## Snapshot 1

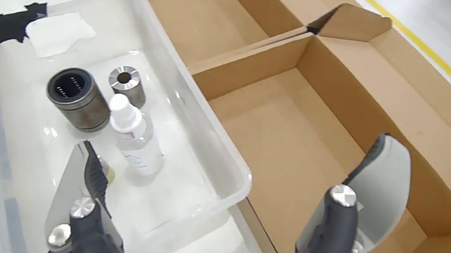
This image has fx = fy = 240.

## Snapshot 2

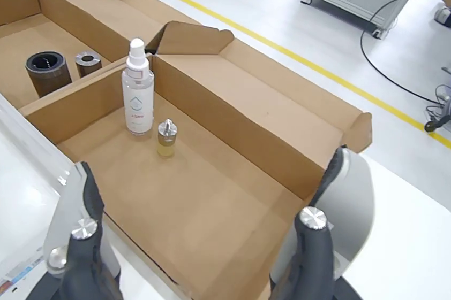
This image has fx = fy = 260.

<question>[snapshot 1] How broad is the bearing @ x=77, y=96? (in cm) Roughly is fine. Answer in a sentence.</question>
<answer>The true width of the bearing @ x=77, y=96 is 5 cm.</answer>
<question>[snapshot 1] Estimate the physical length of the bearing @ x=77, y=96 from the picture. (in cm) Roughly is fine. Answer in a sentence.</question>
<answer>The overall length of the bearing @ x=77, y=96 works out to 8 cm.</answer>
